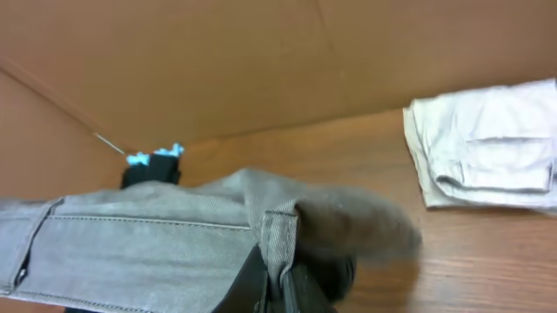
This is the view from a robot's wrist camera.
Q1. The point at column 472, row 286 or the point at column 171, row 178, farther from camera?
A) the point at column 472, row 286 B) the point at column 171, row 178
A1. B

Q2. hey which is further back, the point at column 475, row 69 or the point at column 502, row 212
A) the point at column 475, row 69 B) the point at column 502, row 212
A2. A

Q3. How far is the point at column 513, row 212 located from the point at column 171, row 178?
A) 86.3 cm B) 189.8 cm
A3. A

